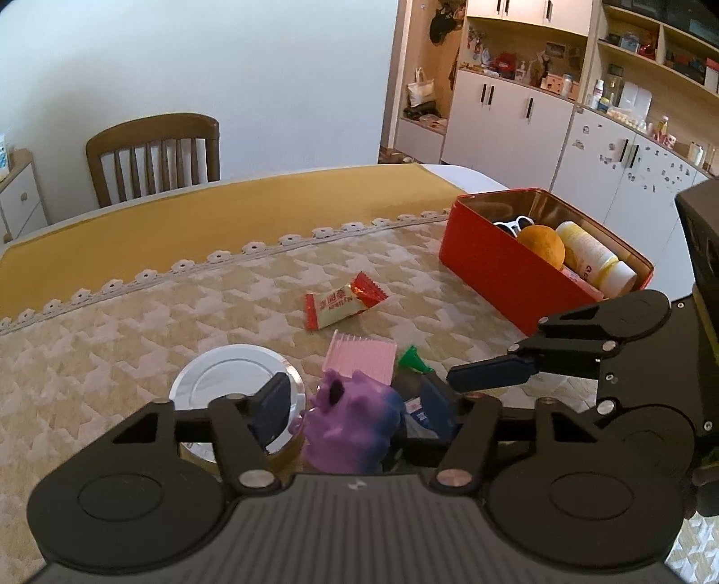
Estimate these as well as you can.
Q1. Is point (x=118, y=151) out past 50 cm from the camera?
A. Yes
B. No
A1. A

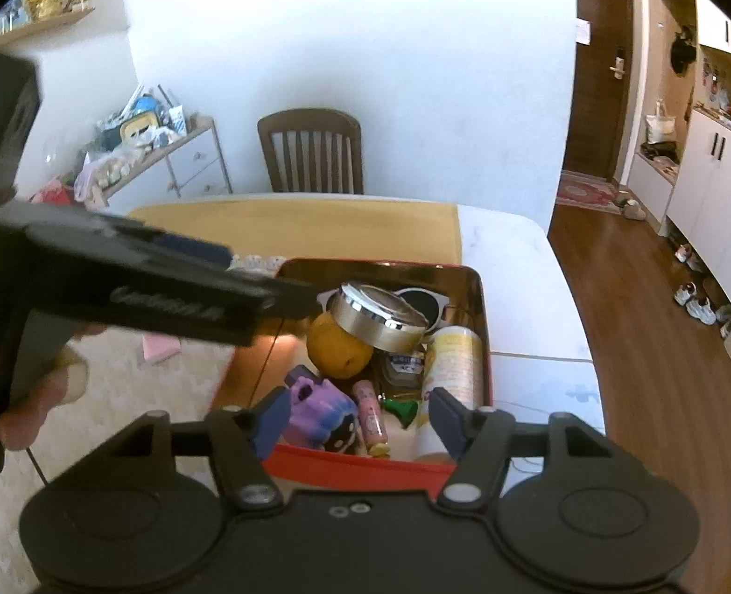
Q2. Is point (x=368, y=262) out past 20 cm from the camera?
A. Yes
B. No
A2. A

